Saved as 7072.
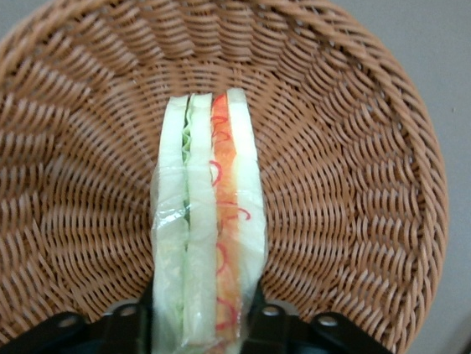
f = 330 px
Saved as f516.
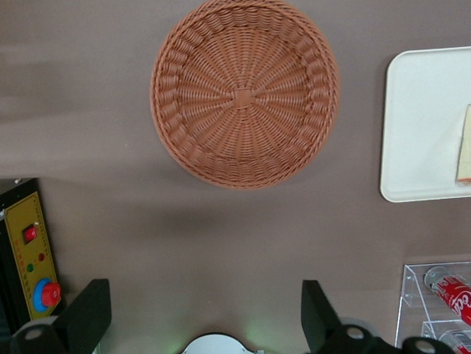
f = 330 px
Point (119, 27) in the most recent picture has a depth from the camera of 52 cm.
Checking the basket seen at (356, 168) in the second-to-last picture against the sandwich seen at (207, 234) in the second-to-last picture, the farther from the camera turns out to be the basket.
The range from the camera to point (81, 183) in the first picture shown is 22 cm.
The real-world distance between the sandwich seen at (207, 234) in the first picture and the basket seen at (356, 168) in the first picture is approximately 13 cm.
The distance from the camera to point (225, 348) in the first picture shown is 13 cm.
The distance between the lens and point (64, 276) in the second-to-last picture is 22 cm.
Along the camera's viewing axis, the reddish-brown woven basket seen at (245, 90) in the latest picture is 54 cm out.
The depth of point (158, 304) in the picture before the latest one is 13 cm.
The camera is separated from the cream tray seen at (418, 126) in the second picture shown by 58 cm.
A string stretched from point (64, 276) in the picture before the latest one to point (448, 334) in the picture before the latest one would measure 30 cm.
